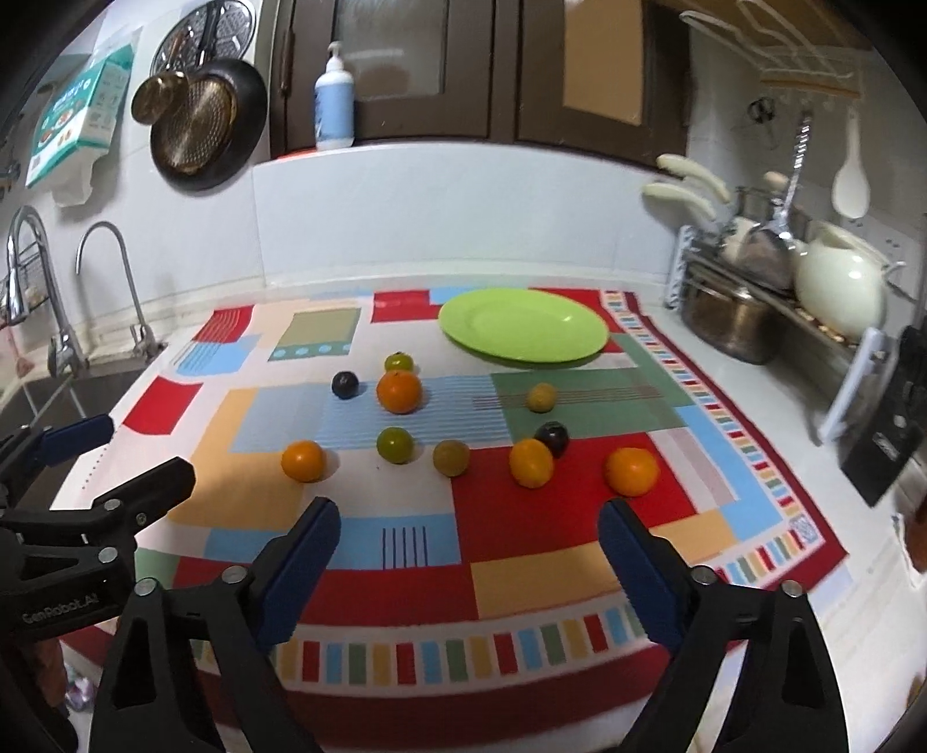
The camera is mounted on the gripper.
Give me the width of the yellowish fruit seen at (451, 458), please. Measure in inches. My estimate is 1.1 inches.
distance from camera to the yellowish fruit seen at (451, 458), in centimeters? About 25.3 centimeters from the camera.
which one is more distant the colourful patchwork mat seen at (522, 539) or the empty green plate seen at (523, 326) The more distant is the empty green plate.
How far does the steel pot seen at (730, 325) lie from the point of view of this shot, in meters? I'd say 0.431 meters.
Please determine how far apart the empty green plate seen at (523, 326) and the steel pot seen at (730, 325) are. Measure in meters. Around 0.330 meters, point to point.
